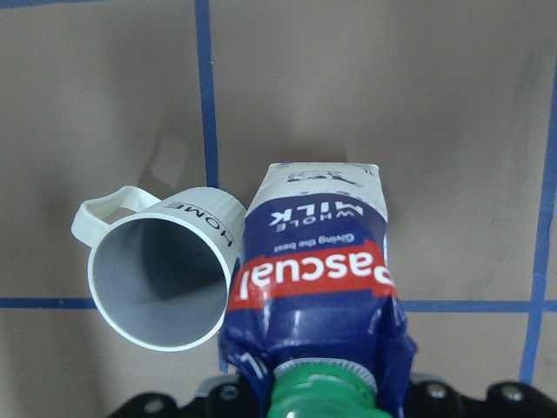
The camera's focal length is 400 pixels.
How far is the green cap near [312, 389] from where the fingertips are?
approximately 0.04 m
